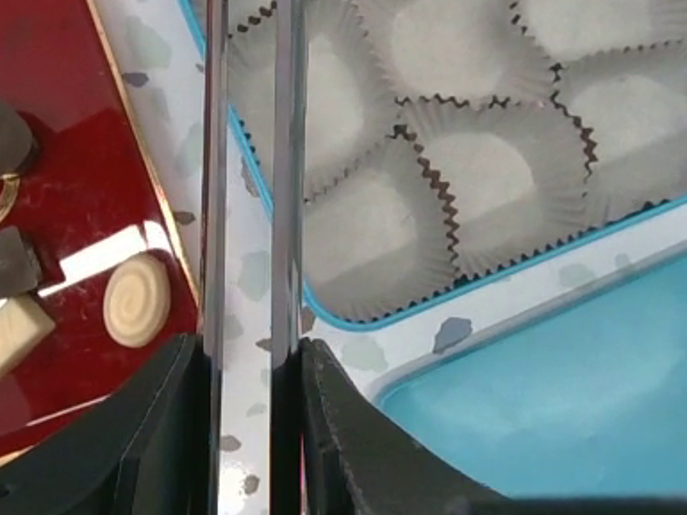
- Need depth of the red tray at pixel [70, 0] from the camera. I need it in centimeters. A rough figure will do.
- Around 28 centimeters
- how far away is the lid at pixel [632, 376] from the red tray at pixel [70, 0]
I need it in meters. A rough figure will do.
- Around 0.28 meters
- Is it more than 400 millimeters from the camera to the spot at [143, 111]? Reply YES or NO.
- NO
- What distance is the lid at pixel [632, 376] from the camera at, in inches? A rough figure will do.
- Around 12 inches
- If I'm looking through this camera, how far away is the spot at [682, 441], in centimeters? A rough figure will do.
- Around 30 centimeters
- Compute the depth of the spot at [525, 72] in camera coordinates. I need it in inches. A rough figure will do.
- Around 11 inches
